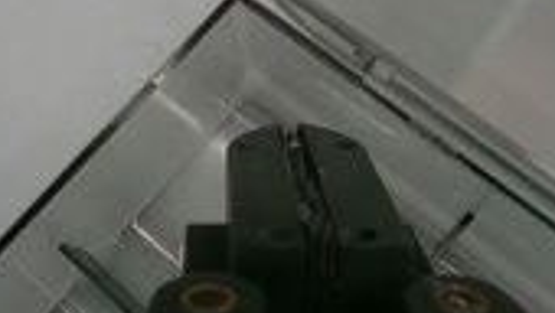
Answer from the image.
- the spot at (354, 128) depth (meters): 0.167
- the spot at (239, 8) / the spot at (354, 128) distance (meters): 0.043
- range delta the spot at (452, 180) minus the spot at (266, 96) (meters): -0.026
